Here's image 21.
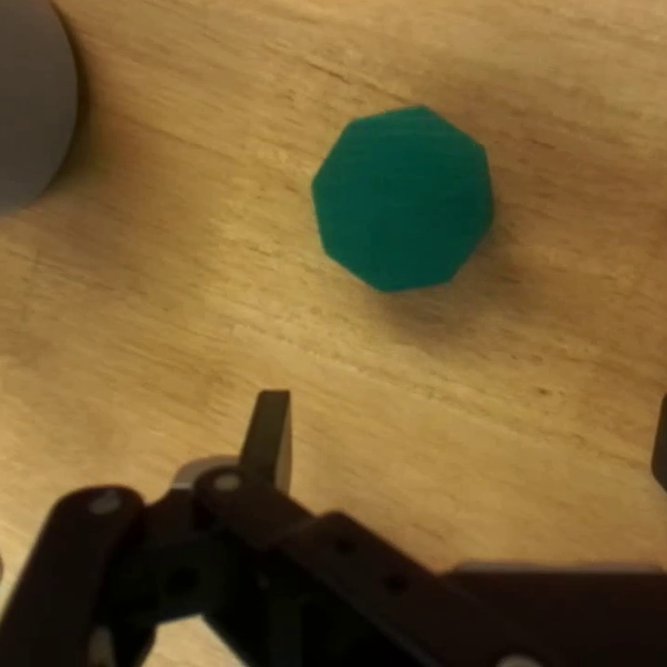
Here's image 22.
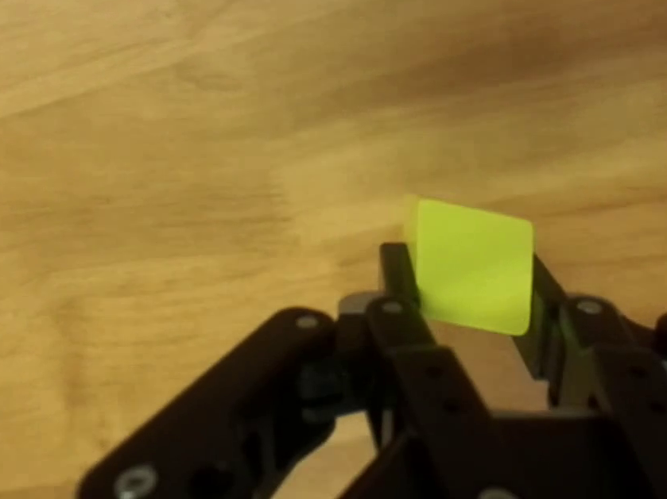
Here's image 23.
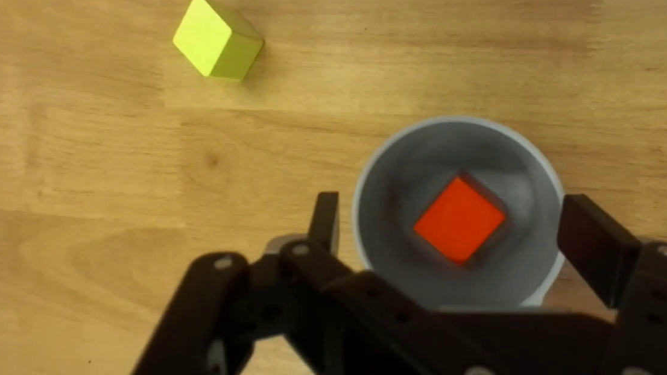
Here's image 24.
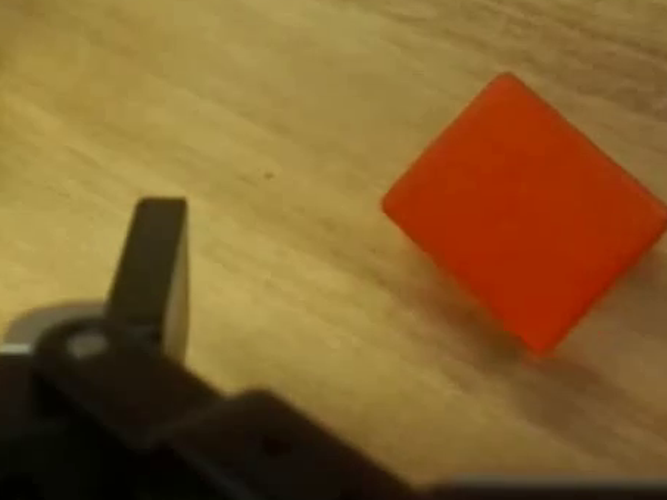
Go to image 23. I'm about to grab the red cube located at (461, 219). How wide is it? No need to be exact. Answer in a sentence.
To grasp the red cube located at (461, 219), the gripper must open about 1 inch.
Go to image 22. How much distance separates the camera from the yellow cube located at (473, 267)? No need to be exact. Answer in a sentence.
The yellow cube located at (473, 267) sits 6 inches from the camera.
